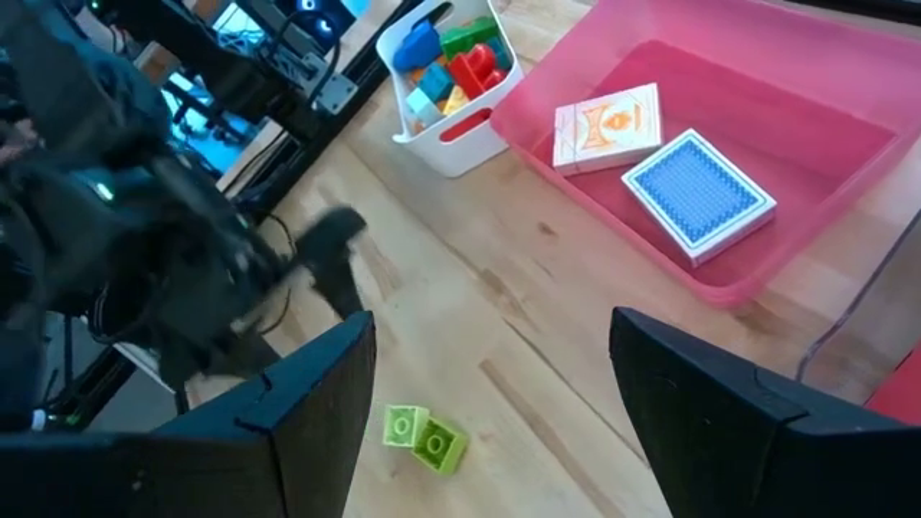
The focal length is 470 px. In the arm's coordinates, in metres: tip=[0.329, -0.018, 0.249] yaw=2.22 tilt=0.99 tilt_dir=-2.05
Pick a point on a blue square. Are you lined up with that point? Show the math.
Blue square: at (692, 184)
Going straight down, the gripper lands at: (698, 445)
Offset right in the image: about 0.039 m
Offset up in the image: about 0.176 m
Image right, in the arm's axes = (cos(yaw), sin(yaw)) = (cos(2.22), sin(2.22)) = (-0.605, 0.797)
Image up, in the arm's axes = (-sin(yaw), cos(yaw)) = (-0.797, -0.605)
Move = offset right * image right + offset up * image up = 0.039 * (-0.605, 0.797) + 0.176 * (-0.797, -0.605) = (-0.164, -0.075) m
Goal = tip + move = (0.329, -0.018) + (-0.164, -0.075) = (0.165, -0.093) m
Distance to move = sqrt((-0.164)^2 + (-0.075)^2) = 0.180 m
Lined up (within 0.02 m)? 0.180 >= 0.02, so no
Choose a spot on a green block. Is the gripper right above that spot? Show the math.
Green block: at (439, 448)
Going straight down, the gripper lands at: (698, 445)
Offset right in the image: about -0.189 m
Offset up in the image: about 0.008 m
Image right, in the arm's axes = (cos(yaw), sin(yaw)) = (cos(2.22), sin(2.22)) = (-0.605, 0.797)
Image up, in the arm's axes = (-sin(yaw), cos(yaw)) = (-0.797, -0.605)
Move = offset right * image right + offset up * image up = -0.189 * (-0.605, 0.797) + 0.008 * (-0.797, -0.605) = (0.108, -0.155) m
Goal = tip + move = (0.329, -0.018) + (0.108, -0.155) = (0.437, -0.173) m
Distance to move = sqrt(0.108^2 + (-0.155)^2) = 0.189 m
Lined up (within 0.02 m)? 0.189 >= 0.02, so no
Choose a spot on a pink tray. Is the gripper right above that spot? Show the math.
Pink tray: at (792, 85)
Going straight down, the gripper lands at: (698, 445)
Offset right in the image: about 0.124 m
Offset up in the image: about 0.250 m
Image right, in the arm's axes = (cos(yaw), sin(yaw)) = (cos(2.22), sin(2.22)) = (-0.605, 0.797)
Image up, in the arm's axes = (-sin(yaw), cos(yaw)) = (-0.797, -0.605)
Move = offset right * image right + offset up * image up = 0.124 * (-0.605, 0.797) + 0.250 * (-0.797, -0.605) = (-0.274, -0.052) m
Goal = tip + move = (0.329, -0.018) + (-0.274, -0.052) = (0.055, -0.070) m
Distance to move = sqrt((-0.274)^2 + (-0.052)^2) = 0.279 m
Lined up (within 0.02 m)? 0.279 >= 0.02, so no
